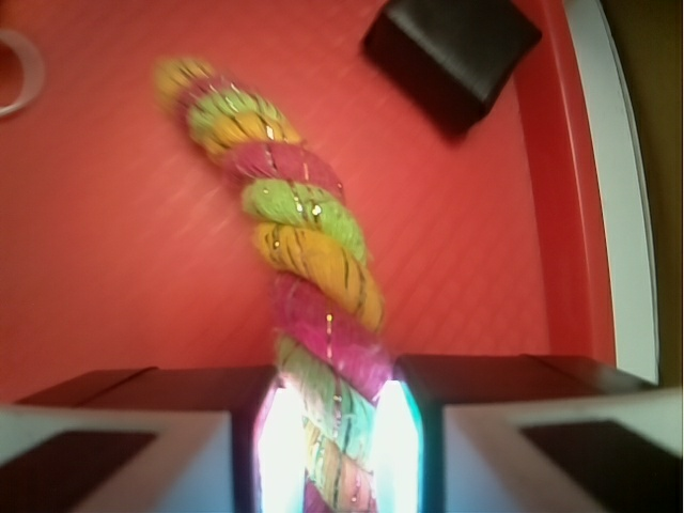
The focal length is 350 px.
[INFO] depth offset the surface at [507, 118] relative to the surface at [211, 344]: 2.3 cm
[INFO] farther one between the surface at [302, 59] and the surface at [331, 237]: the surface at [302, 59]
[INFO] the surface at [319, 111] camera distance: 12.1 cm
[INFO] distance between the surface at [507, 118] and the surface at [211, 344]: 14.0 cm
